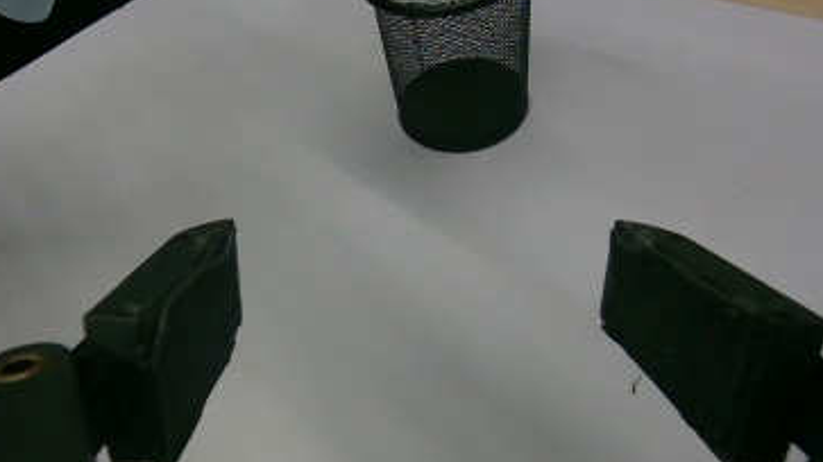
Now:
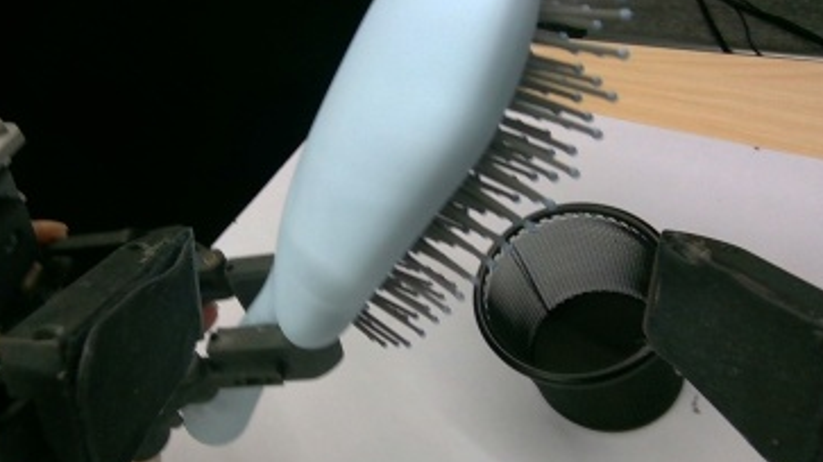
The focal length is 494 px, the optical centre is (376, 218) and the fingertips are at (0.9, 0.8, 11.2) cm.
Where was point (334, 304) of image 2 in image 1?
out of view
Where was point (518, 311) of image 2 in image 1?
[395, 58]
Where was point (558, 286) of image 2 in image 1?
[437, 47]
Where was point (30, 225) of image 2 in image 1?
out of view
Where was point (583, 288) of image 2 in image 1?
[459, 54]
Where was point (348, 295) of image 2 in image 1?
out of view
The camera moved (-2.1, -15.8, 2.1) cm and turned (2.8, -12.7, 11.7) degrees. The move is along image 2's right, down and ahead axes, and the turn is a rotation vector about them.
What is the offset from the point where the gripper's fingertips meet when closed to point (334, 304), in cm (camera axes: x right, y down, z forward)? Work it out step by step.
Same point in image 1: out of view, so can't triangulate
Depth ≈ 12.1 cm
Right of the camera = (x - centre x) * depth / focal length = (334 - 376) * 12.1 / 494 = -1.0 cm
Down from the camera = (y - centre y) * depth / focal length = (304 - 218) * 12.1 / 494 = 2.1 cm
Offset = (right, down, depth) - fingertips = (-1.0, 2.1, 12.1) - (0.9, 0.8, 11.2) = (-1.9, 1.3, 0.9) cm
Between the fingers? maybe
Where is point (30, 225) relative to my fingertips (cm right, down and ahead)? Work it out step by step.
Same point in image 1: out of view, so can't triangulate
Depth ≈ 17.0 cm
Right of the camera = (x - centre x) * depth / focal length = (30 - 376) * 17.0 / 494 = -11.9 cm
Down from the camera = (y - centre y) * depth / focal length = (225 - 218) * 17.0 / 494 = 0.2 cm
Offset = (right, down, depth) - fingertips = (-11.9, 0.2, 17.0) - (0.9, 0.8, 11.2) = (-12.8, -0.6, 5.8) cm
Between the fingers? no
